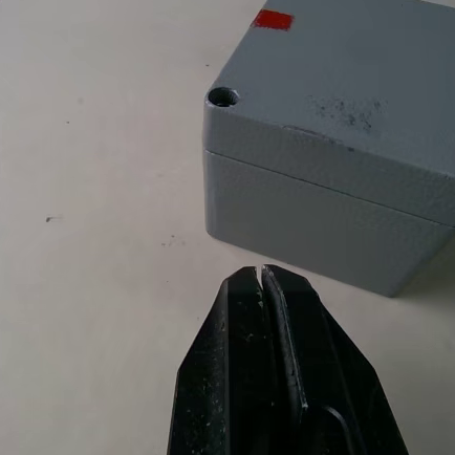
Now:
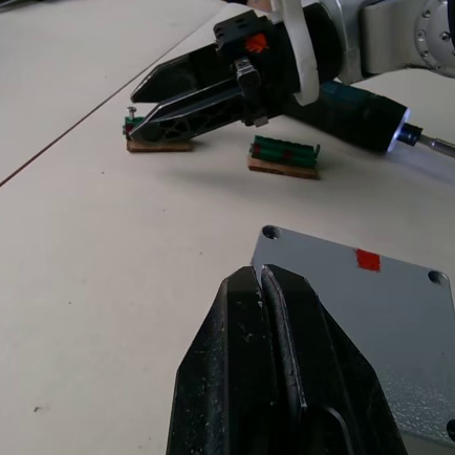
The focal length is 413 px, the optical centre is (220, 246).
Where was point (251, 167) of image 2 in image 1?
out of view
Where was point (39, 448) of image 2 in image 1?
[58, 251]
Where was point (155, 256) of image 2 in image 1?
[158, 70]
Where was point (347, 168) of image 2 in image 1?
out of view
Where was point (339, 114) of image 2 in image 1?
out of view
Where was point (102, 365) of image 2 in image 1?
[113, 174]
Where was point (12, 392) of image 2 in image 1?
[21, 206]
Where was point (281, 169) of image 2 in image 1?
out of view
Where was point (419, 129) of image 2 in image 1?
out of view
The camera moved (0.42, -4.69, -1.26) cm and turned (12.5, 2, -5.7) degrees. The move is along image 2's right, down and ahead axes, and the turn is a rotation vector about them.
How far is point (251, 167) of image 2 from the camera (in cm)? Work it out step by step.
Match in image 1: out of view, so can't triangulate
Estimated depth ≈ 27.7 cm
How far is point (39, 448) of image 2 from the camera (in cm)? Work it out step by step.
Match in image 1: (58, 251)
Lens distortion: small
With the camera's turn undone = (58, 251) rotated by (-12.5, -2, 5.7) degrees = (33, 326)
Parallax in y = 326 - 448 = -122 px
Pixels from centre = 326 - 246 = 80 px
Depth = (focal length * move down - pixels from centre * move ahead) / parallax = (413 * (-4.69) - 80 * (-1.26)) / (-122) = (-1936.97 - (-100.8)) / (-122) = -1836.17 / (-122) = 15.1 cm
